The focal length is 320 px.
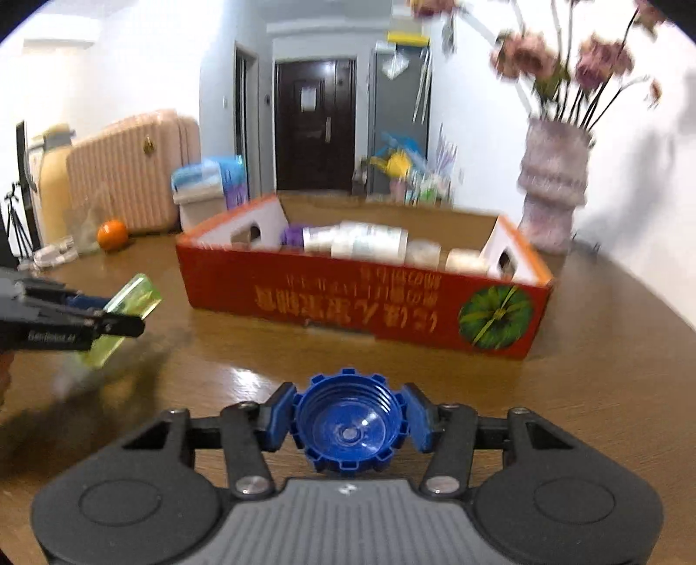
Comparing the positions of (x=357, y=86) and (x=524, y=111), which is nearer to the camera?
(x=524, y=111)

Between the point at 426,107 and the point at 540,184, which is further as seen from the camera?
the point at 426,107

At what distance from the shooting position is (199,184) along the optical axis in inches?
18.95

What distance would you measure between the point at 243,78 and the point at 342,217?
3.98 meters

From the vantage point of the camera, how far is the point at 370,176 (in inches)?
116.38

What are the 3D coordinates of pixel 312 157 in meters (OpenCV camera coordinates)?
(-0.553, -2.297, 4.341)

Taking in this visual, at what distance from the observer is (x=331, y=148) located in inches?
167.99

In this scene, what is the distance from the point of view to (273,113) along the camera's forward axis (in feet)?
13.06

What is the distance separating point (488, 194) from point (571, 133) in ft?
3.29

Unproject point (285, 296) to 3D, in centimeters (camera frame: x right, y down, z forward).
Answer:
(-5.3, -1.5, 26.4)

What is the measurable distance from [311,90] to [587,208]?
450.3 cm

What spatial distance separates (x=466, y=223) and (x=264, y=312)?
28.9cm

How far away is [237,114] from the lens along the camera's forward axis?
3.06 m

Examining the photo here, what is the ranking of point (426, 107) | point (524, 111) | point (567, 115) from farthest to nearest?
point (426, 107) → point (524, 111) → point (567, 115)

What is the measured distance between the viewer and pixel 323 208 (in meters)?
0.44

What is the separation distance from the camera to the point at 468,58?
1.31 meters

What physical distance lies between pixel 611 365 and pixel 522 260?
0.14 m

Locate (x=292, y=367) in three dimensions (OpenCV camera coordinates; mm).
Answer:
(-42, 39, 235)

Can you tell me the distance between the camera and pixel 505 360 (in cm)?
24.2

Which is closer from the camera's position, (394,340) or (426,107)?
(394,340)

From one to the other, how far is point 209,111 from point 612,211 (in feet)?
9.98

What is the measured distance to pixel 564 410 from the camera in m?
0.19

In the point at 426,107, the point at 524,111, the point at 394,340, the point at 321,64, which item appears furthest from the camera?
the point at 321,64
